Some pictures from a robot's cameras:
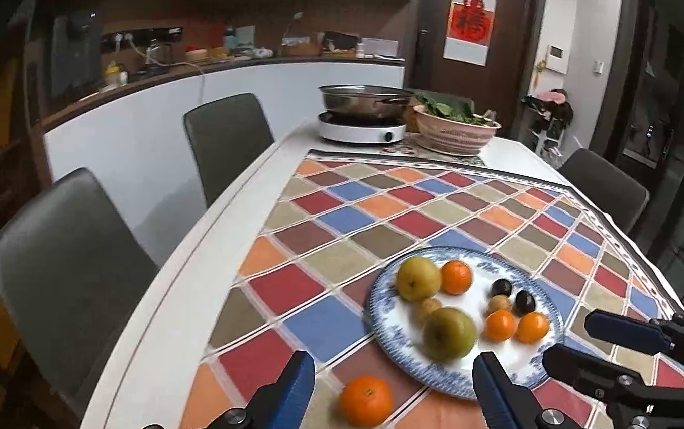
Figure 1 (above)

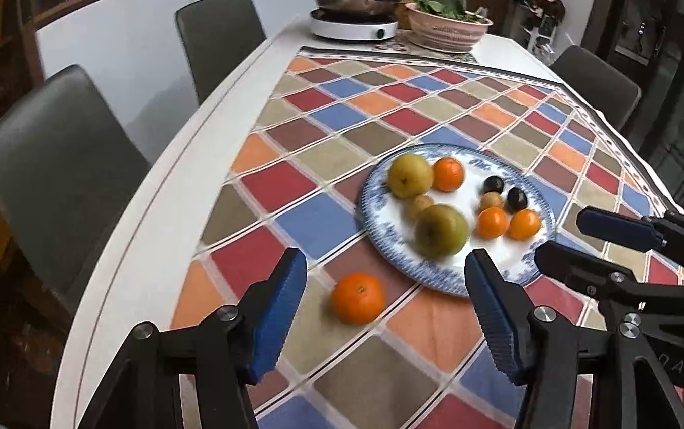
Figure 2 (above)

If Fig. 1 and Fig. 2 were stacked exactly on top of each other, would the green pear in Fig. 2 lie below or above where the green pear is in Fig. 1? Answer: above
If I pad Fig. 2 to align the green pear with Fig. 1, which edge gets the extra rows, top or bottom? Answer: top
